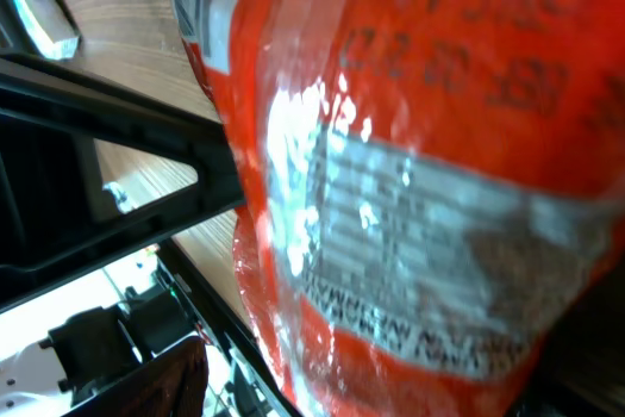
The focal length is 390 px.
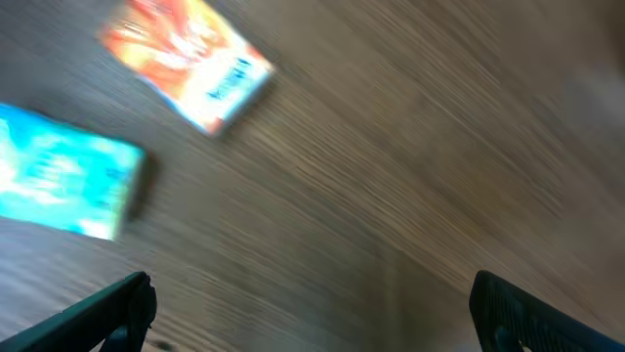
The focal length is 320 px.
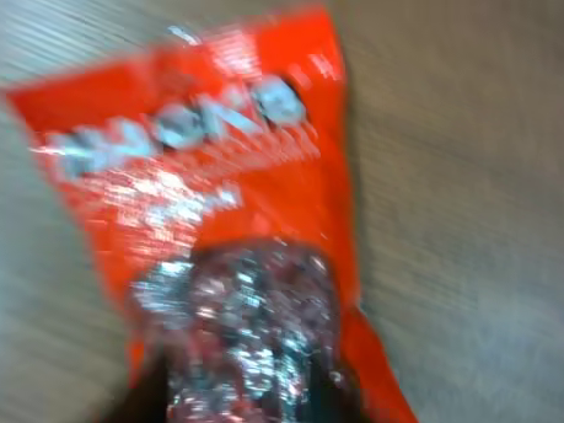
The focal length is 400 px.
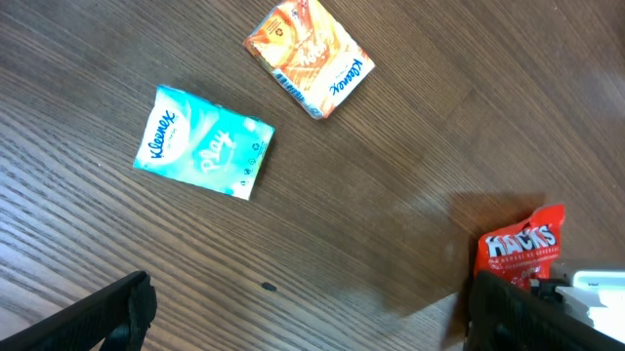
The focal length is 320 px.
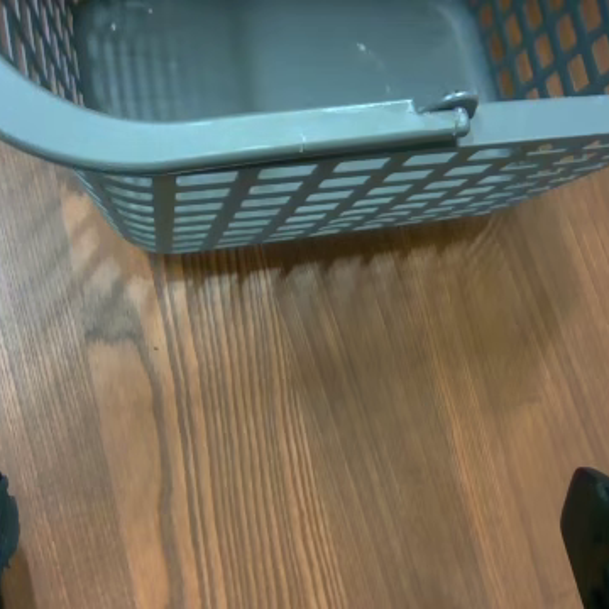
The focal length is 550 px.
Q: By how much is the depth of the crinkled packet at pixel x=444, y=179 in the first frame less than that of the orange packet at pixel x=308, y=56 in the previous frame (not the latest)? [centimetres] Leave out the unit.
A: 15.3
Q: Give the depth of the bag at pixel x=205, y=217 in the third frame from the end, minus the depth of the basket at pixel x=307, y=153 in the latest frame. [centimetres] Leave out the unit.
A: -5.4
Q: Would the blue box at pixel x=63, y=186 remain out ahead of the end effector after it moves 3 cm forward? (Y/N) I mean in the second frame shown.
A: Y
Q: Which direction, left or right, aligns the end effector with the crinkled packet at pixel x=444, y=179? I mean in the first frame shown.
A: right
